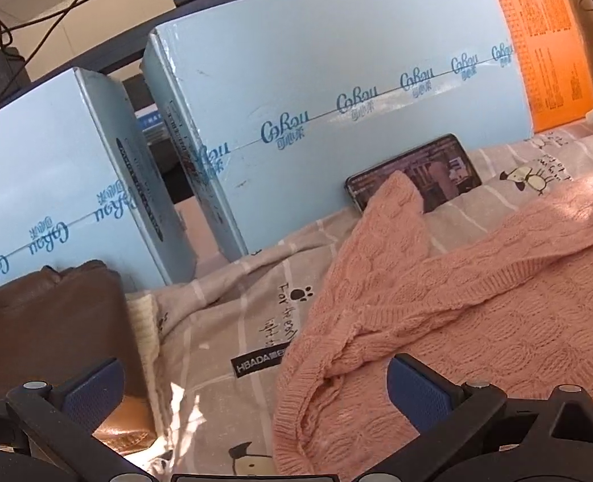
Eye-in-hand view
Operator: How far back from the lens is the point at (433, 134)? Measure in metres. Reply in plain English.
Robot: The point at (433, 134) appears at a camera distance of 0.478 metres.
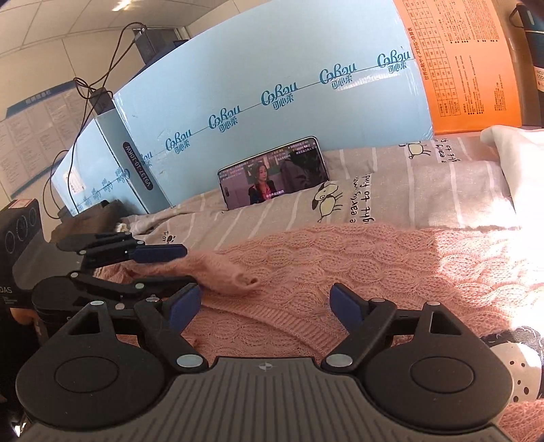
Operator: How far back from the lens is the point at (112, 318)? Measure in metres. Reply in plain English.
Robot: The point at (112, 318) appears at a camera distance of 0.080 metres.
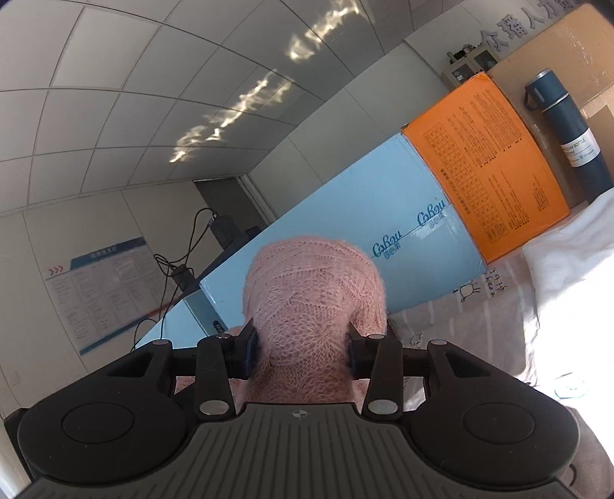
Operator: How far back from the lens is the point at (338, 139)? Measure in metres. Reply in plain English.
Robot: The point at (338, 139) appears at a camera distance of 3.909 metres.
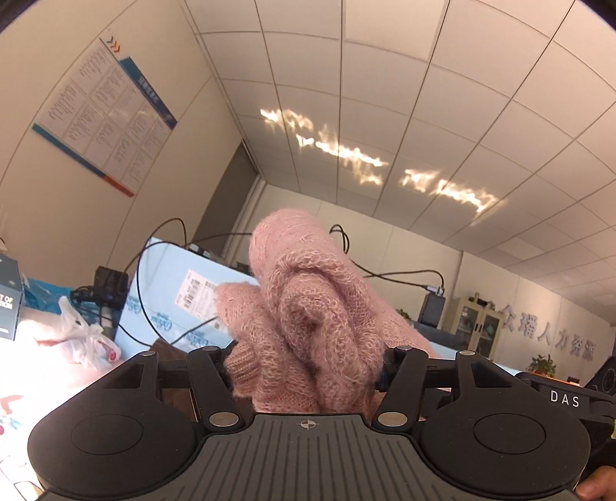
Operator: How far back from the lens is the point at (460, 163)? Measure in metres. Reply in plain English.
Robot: The point at (460, 163) appears at a camera distance of 2.297 metres.
